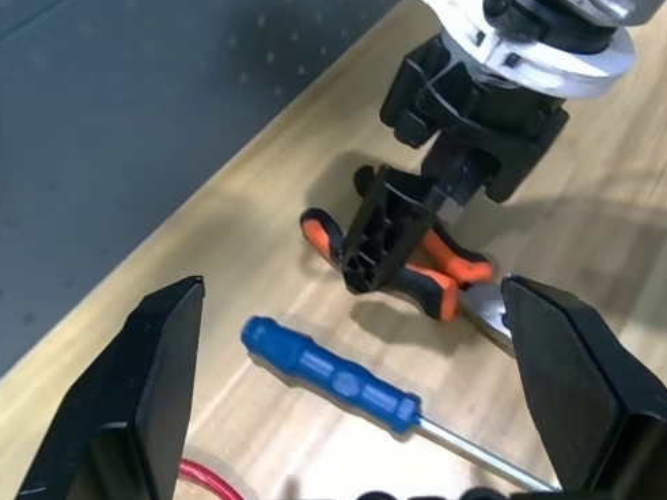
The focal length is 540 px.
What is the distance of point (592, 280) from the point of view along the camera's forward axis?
0.975ft

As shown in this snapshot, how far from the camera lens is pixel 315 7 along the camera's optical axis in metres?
0.389

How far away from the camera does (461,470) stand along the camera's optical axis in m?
0.233

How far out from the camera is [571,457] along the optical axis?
0.094m

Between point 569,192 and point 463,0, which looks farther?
point 569,192

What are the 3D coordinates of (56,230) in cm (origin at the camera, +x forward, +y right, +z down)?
(26.8, -13.8, -1.0)

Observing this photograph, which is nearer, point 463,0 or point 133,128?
point 463,0

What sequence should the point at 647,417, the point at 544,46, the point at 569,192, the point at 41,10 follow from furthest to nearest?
the point at 569,192 → the point at 41,10 → the point at 544,46 → the point at 647,417

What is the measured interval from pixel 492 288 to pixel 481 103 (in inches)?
4.84

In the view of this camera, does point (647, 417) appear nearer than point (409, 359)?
Yes

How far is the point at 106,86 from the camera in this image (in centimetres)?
26.2

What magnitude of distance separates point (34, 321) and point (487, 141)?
9.50 inches

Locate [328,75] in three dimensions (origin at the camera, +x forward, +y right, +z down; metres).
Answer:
(0.433, -0.004, -0.138)

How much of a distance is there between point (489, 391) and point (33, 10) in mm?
257

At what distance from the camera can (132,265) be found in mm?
321

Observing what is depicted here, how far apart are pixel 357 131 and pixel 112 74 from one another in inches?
7.00

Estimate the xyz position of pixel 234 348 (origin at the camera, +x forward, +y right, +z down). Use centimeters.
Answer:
(28.7, -5.3, 5.3)

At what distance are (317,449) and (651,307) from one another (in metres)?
0.194

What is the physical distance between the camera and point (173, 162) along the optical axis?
32.3cm

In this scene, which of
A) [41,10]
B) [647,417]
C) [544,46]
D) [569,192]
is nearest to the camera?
[647,417]

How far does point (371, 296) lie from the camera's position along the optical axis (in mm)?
299

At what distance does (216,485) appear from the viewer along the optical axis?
23.7 centimetres

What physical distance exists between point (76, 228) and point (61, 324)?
5.8cm
